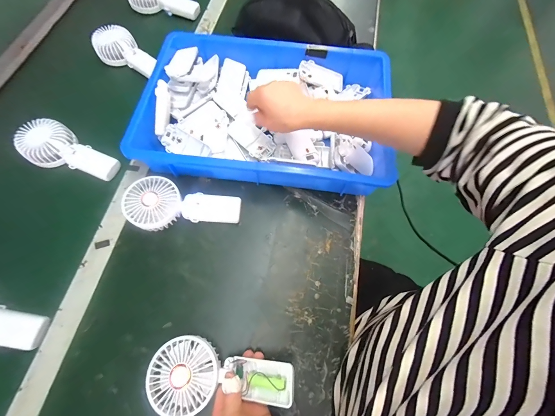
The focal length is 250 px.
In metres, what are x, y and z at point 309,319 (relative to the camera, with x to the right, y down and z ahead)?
(0.048, 0.167, 0.375)

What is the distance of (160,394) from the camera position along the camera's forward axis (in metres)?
0.318

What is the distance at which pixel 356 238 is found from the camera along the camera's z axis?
0.424 m

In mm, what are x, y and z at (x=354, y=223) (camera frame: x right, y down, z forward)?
(132, 27, 428)

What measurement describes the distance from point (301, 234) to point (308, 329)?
14.4cm

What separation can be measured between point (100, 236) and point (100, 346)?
16.7 cm

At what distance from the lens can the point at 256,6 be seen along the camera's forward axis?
566 millimetres

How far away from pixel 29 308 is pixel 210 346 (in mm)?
509

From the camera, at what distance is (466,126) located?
266 mm

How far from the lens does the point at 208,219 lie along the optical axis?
1.344ft

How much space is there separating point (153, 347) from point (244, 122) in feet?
1.297

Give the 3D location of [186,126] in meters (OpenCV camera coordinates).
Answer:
(-0.175, -0.156, 0.479)

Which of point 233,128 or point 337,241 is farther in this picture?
point 233,128

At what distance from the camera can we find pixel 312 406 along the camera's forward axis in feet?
1.102

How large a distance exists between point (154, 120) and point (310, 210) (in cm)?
31.5

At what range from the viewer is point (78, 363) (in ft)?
1.108

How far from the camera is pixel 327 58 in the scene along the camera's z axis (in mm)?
492

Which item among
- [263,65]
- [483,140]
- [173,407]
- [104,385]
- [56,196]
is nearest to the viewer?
[483,140]

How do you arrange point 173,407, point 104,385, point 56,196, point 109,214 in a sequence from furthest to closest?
1. point 56,196
2. point 109,214
3. point 104,385
4. point 173,407

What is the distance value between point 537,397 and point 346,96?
0.496 metres

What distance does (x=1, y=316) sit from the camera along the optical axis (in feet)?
1.184

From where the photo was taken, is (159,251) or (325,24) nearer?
(159,251)

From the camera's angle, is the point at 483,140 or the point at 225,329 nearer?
the point at 483,140
